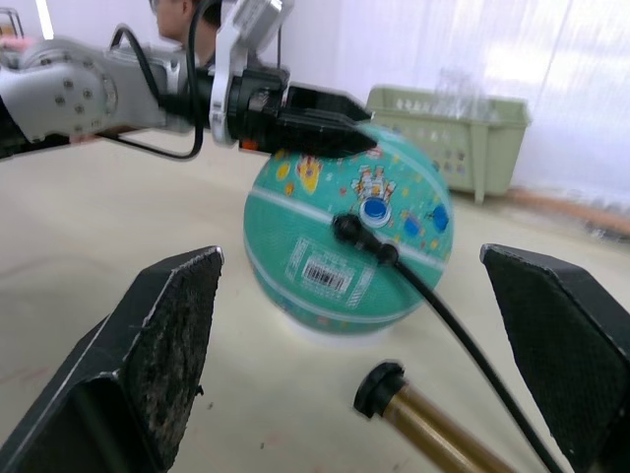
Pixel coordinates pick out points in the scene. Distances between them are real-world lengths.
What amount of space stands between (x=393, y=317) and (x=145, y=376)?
0.774 ft

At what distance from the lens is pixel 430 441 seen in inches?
8.79

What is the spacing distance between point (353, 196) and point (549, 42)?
0.63 meters

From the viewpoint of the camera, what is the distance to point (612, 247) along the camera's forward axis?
459 millimetres

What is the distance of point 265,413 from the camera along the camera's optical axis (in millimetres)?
253

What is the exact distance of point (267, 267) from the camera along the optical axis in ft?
0.94

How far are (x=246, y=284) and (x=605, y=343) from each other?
1.068 ft

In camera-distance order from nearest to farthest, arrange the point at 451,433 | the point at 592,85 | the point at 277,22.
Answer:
1. the point at 451,433
2. the point at 277,22
3. the point at 592,85

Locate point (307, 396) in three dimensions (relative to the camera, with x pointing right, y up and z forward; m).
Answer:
(-0.004, -0.112, 0.265)

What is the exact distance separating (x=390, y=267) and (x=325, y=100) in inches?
5.61

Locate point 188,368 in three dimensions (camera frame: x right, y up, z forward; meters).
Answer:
(-0.025, -0.027, 0.078)

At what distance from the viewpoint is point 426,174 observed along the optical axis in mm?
279

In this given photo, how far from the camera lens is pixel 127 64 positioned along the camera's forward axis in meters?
0.27

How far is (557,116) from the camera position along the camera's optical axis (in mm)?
680

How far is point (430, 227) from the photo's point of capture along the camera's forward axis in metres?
0.27

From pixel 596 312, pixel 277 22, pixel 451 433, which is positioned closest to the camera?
pixel 596 312

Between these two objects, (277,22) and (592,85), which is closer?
(277,22)

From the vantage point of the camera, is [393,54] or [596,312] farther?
[393,54]

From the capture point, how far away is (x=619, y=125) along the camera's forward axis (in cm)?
63.0

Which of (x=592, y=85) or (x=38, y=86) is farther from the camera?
(x=592, y=85)

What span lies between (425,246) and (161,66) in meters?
0.23

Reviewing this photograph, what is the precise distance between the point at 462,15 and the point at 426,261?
0.67 metres

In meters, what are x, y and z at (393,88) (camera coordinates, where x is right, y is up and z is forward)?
(0.157, 0.287, 0.760)
